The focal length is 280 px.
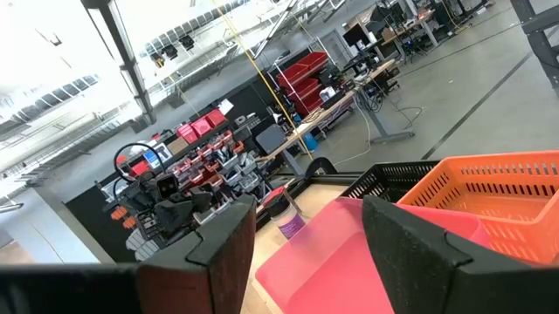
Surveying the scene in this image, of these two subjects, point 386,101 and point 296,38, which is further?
point 296,38

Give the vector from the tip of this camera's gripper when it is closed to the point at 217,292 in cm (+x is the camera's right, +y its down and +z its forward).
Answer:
(-2.5, 1.2, -4.6)

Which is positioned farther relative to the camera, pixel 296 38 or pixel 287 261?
pixel 296 38

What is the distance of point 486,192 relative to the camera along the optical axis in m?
0.352

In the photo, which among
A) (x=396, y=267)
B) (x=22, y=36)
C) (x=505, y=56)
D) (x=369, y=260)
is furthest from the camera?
(x=505, y=56)

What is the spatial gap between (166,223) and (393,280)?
0.518 meters

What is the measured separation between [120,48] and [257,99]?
7.223 feet

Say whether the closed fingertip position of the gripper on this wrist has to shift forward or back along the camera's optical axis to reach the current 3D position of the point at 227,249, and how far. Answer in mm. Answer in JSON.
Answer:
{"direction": "back", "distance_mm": 39}

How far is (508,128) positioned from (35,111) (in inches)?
179.14

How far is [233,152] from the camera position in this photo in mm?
2454

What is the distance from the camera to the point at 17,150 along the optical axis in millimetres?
3492

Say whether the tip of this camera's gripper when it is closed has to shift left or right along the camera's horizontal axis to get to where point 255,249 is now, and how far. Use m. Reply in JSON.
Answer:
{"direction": "left", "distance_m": 0.070}

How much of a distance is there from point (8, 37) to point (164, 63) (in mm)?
1595

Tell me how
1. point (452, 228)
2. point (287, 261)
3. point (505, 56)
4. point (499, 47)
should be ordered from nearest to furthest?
point (452, 228)
point (287, 261)
point (505, 56)
point (499, 47)

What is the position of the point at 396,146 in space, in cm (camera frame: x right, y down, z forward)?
(123.2, -12.2, 298.5)

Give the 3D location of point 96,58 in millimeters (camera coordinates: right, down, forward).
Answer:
(-1962, -1063, 2984)

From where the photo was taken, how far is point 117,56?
2671 mm

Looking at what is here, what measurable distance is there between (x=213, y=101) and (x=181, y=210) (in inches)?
161.61

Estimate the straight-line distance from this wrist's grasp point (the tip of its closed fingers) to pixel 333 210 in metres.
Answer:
0.370

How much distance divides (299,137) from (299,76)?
7.070 ft

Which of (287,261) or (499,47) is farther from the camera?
(499,47)

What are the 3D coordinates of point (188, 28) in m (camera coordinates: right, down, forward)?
(-1.124, -1.586, 3.421)

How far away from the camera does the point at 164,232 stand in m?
0.532

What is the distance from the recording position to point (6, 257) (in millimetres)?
4021

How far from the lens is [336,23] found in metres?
4.542

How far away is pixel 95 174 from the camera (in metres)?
4.207

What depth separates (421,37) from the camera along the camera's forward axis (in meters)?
4.816
